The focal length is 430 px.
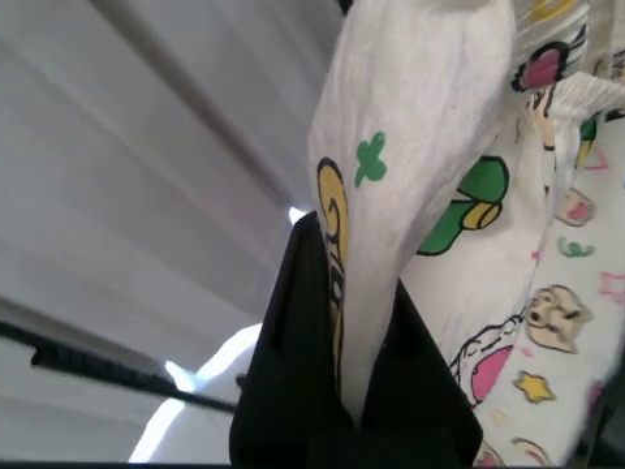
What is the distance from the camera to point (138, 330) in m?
1.091

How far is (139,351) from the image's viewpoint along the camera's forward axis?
44.97 inches

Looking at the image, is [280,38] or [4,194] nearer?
[4,194]

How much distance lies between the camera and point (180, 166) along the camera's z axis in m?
0.955

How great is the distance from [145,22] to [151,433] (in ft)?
3.433

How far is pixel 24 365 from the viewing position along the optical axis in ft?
2.924

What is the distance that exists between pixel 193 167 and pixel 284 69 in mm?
329

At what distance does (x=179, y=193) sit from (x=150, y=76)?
0.264 metres

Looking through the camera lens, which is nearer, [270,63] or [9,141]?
[9,141]

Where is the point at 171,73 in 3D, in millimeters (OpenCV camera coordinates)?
(-295, -336, 868)

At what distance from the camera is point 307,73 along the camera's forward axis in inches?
42.64

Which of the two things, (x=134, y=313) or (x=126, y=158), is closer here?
(x=126, y=158)

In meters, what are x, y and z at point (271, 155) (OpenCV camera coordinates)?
(-0.110, -0.210, 1.125)

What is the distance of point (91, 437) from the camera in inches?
42.49

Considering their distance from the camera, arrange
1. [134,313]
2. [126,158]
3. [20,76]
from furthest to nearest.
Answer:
[134,313] > [126,158] > [20,76]

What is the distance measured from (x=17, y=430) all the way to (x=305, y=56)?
1.117m

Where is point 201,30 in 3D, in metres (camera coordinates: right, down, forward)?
(-0.231, -0.422, 0.863)

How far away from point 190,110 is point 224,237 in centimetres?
34.4

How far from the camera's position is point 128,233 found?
0.921m

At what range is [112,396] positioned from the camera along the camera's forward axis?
3.578 feet

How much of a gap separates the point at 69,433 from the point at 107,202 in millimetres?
619

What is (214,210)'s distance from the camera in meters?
1.066

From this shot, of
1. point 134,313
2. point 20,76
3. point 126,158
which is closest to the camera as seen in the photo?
point 20,76
